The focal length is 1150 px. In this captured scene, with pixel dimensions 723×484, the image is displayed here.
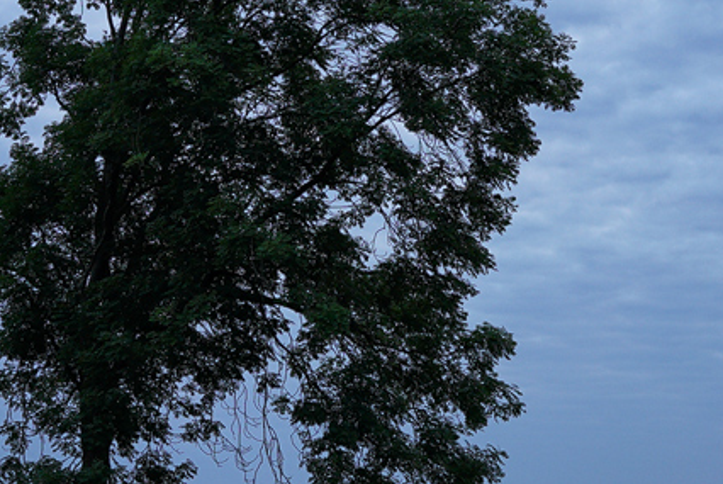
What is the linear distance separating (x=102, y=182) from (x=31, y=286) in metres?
2.73

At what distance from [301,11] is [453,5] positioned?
3805 mm

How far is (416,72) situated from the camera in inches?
892

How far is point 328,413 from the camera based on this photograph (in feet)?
73.0

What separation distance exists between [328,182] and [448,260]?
119 inches

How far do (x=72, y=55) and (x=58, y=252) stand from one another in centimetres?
414

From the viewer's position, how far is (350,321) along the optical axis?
75.3ft

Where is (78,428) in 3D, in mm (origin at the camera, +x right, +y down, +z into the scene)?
(-5193, 3430, 22503)

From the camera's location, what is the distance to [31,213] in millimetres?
24119

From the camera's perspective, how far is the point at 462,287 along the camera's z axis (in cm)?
2478

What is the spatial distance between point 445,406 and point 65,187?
28.5 ft

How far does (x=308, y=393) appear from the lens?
76.0 ft

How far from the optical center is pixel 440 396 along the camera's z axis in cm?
2361

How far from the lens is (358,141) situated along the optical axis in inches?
894

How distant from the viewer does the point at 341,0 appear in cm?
2342

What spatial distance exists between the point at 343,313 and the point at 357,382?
1975 millimetres

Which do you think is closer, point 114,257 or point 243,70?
point 243,70

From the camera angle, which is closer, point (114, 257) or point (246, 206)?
point (246, 206)

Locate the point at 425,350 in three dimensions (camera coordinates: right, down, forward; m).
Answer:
(1.31, 2.18, 23.58)

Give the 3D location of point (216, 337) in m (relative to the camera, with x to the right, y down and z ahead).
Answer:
(-3.08, 2.02, 25.63)
